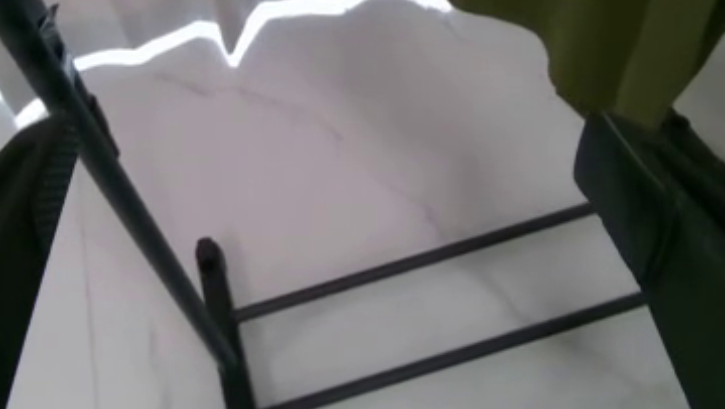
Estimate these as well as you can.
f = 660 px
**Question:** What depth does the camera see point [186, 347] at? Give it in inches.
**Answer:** 34.8

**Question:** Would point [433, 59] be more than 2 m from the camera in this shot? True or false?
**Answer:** false

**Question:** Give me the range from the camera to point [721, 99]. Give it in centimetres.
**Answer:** 108.6

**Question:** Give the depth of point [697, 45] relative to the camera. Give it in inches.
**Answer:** 17.4

